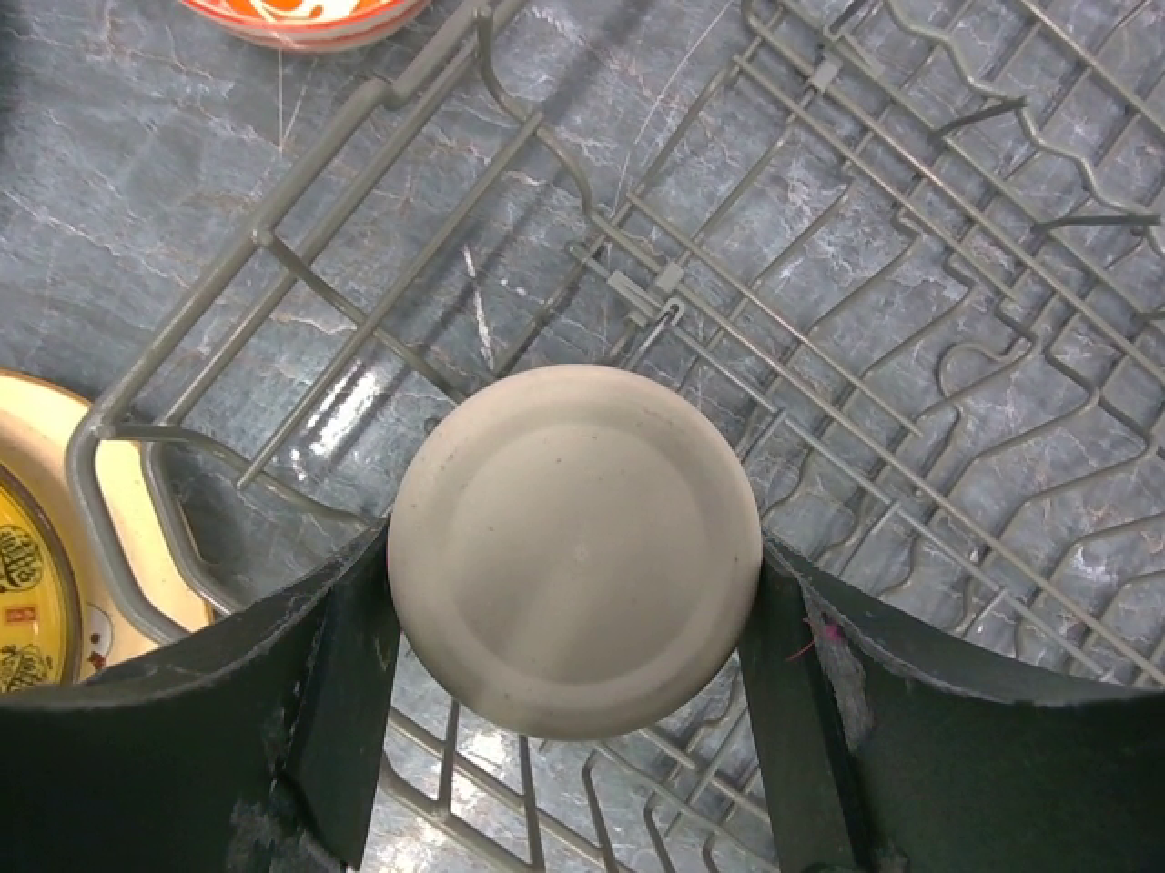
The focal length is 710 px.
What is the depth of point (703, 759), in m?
0.276
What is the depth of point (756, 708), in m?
0.124
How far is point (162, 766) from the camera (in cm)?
5.8
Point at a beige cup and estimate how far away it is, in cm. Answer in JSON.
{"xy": [574, 548], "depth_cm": 11.4}
